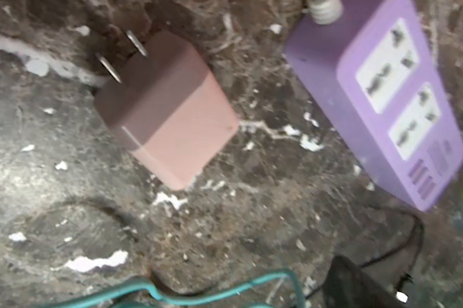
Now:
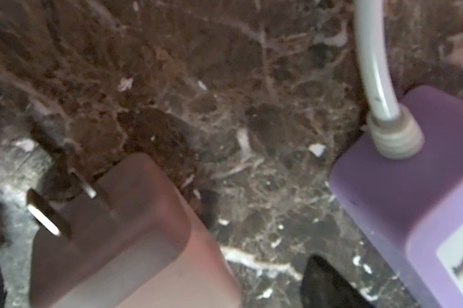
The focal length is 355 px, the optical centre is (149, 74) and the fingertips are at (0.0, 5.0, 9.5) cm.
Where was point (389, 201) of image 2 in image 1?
[325, 48]
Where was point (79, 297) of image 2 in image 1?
[142, 117]
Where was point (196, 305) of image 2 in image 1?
[214, 122]
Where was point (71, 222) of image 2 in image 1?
[126, 75]
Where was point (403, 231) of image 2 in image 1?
[334, 62]
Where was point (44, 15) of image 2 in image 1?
out of view
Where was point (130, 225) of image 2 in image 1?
[169, 66]
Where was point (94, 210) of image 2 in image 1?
[141, 65]
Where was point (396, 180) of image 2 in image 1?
[327, 33]
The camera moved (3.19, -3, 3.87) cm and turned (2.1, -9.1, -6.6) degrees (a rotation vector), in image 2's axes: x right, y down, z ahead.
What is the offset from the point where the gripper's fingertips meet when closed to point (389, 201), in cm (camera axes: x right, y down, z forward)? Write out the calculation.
In image 1: (325, 48)
Lens distortion: small, but non-square pixels can throw off triangulation
Depth by eye ≈ 10.5 cm
Right of the camera ≈ 7.1 cm
Down from the camera ≈ 3.5 cm
From the fingertips = (right, down, depth) - fingertips = (7.1, 3.5, 10.5) - (0.0, 5.0, 9.5) = (7.1, -1.5, 1.0) cm
Would closing now pinch that exact spot? no
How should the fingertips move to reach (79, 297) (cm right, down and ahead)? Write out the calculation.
In image 1: (142, 117)
Lens distortion: small
With the camera's turn undone = (142, 117) rotated by (-2.1, 9.1, 6.6) degrees = (193, 133)
Disparity in y = 133 - 297 = -164 px
Pixels from centre = 133 - 74 = 59 px
Depth = (focal length · move down - pixels from centre · move ahead) / disparity = (355 · (-3) - 59 · 3.87) / (-164) = (-1065 - 228.33) / (-164) = -1293.33 / (-164) = 7.9 cm
Right of the camera ≈ -1.5 cm
Down from the camera ≈ 4.7 cm
From the fingertips = (right, down, depth) - fingertips = (-1.5, 4.7, 7.9) - (0.0, 5.0, 9.5) = (-1.5, -0.3, -1.6) cm
Would closing now pinch that exact spot? maybe
